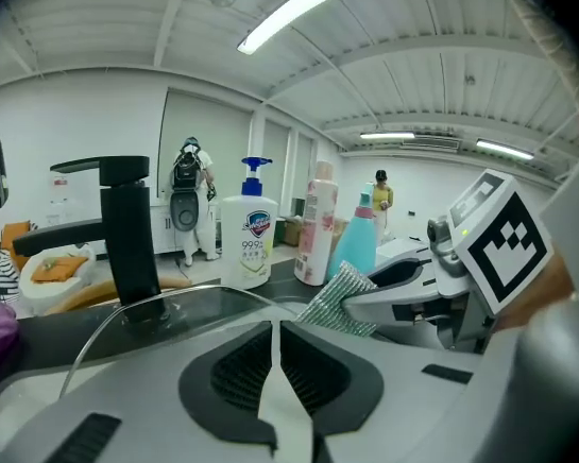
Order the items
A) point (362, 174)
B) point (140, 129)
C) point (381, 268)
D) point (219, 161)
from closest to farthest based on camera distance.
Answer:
point (381, 268) < point (140, 129) < point (219, 161) < point (362, 174)

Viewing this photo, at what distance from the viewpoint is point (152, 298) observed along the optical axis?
0.126m

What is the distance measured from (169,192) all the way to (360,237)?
2.548 metres

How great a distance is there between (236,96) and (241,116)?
1.235 feet

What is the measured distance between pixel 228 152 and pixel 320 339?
3092mm

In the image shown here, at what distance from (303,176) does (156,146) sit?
10.253 feet

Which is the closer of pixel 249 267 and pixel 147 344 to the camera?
pixel 147 344

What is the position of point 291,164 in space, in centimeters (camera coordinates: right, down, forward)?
(6.1, -149.8, 345.2)

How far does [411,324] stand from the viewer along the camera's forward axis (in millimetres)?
108

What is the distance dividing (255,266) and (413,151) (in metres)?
4.848

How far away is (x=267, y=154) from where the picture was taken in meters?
3.081

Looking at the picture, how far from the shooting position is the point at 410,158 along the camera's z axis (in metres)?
3.657

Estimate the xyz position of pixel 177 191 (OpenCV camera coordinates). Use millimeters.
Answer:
(-1167, -440, 1457)

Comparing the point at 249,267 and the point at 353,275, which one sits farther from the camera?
the point at 249,267

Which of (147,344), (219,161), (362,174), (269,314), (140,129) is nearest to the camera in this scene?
(147,344)

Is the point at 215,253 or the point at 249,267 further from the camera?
the point at 215,253

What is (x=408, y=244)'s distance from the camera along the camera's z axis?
6.684ft

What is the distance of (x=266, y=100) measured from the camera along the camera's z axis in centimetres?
244.3

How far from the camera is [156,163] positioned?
1766 millimetres

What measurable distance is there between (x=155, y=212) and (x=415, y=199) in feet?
17.521

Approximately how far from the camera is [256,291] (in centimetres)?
24.1

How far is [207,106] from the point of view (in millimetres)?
2106

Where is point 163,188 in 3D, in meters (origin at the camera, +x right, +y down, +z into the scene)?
(-1.830, -0.663, 1.926)
